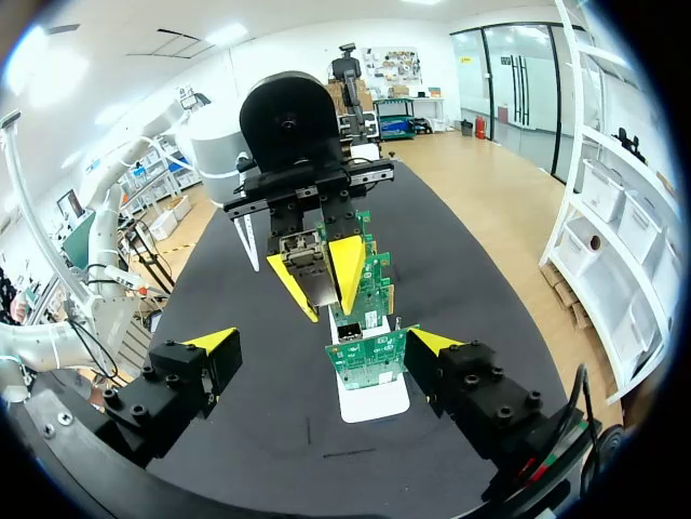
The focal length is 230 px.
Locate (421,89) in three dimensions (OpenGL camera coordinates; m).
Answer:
(1.707, 3.109, -3.275)

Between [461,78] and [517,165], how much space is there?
2469 mm

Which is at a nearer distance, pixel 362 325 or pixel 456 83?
pixel 362 325

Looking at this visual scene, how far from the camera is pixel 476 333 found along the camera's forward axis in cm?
25.0

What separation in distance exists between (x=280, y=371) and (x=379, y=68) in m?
4.547

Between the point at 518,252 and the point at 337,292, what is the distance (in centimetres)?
165.9

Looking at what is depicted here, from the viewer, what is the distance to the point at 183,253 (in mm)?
2116

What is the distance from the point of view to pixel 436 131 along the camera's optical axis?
356.4 centimetres

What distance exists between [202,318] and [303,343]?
21.9 cm

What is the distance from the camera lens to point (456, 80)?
10.069 feet

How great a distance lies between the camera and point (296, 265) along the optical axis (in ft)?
0.414

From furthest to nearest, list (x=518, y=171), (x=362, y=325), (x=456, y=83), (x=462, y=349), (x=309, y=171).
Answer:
1. (x=456, y=83)
2. (x=518, y=171)
3. (x=362, y=325)
4. (x=309, y=171)
5. (x=462, y=349)

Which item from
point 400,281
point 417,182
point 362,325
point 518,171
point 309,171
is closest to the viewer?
point 309,171

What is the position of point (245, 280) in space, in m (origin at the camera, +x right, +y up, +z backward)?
(-0.172, -0.055, -0.432)

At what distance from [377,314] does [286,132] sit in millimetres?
210

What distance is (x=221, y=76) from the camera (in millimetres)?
2753

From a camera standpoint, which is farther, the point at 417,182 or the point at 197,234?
the point at 197,234

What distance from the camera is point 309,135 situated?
6.01 inches

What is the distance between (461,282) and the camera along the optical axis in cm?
31.9

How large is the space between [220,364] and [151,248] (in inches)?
132.04

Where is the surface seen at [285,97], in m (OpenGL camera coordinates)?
(-0.031, 0.103, -0.124)

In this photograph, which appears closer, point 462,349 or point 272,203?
point 462,349

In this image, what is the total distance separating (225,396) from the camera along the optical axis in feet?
0.819
